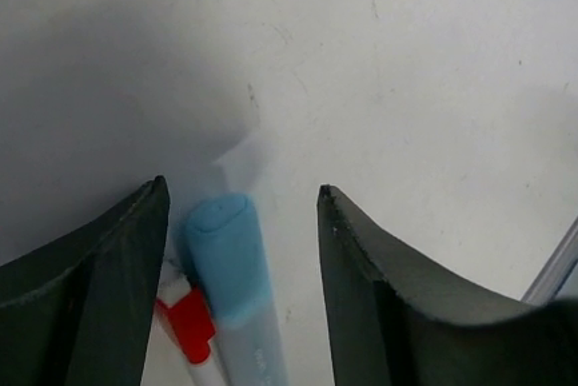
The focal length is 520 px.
[request] What distance is the light blue cap from the robot's fingertips (meters)?
[reply] 0.018 m
